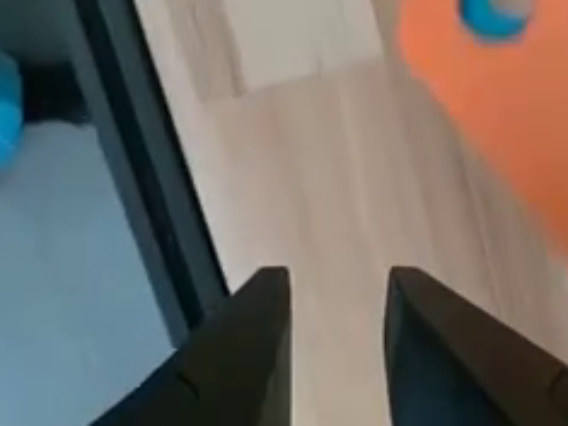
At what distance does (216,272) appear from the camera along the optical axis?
0.651 ft

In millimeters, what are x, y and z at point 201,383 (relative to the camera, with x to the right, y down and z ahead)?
(-7, 15, 72)

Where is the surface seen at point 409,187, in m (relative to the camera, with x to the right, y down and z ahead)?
(0.028, -0.006, 0.176)

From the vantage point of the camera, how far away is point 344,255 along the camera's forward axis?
0.19 metres

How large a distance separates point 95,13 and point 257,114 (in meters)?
0.04

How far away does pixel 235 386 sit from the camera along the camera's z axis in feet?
0.24

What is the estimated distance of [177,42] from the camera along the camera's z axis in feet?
0.59

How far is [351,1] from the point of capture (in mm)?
165

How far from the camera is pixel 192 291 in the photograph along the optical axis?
201 mm

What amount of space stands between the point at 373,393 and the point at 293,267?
38 millimetres

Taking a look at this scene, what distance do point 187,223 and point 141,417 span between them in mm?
130

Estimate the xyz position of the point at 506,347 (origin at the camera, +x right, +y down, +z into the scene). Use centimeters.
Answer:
(2.3, 1.4, 8.2)

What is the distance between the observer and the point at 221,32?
17.6 cm

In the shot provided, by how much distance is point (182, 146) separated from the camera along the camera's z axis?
18.9cm

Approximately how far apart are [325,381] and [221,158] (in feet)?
0.20

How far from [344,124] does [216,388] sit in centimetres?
11.1

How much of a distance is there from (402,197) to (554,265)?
0.117ft

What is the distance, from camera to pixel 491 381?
2.95 inches
